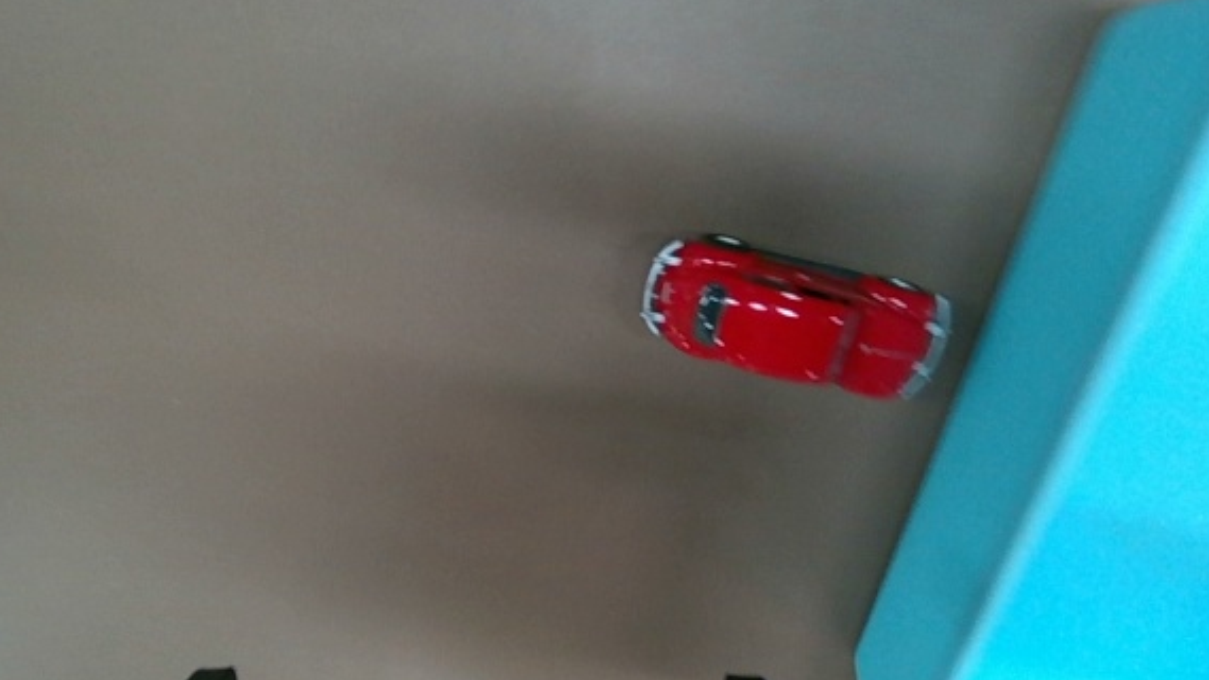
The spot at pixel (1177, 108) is 7.3 cm above the table.
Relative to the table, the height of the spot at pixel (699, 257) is 2.3 cm.
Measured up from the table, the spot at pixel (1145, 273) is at 9.5 cm.
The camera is 33.1 cm above the table.
